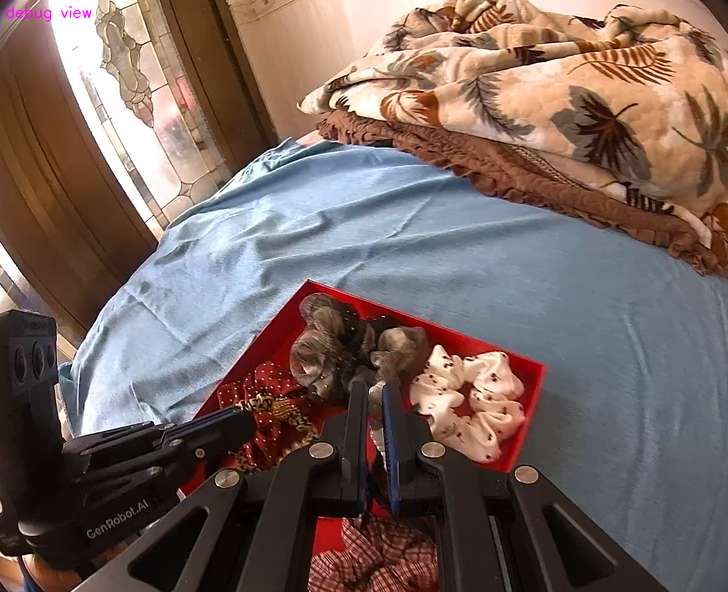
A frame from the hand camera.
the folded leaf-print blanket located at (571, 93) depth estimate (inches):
9.6
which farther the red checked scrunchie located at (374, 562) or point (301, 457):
red checked scrunchie located at (374, 562)
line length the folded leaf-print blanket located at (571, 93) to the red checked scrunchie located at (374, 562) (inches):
19.6
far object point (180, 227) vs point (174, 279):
point (180, 227)
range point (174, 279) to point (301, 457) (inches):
18.2
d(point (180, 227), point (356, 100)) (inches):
16.9
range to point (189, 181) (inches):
33.4
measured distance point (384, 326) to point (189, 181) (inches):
37.5
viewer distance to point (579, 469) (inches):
6.3
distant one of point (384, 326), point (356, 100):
point (356, 100)
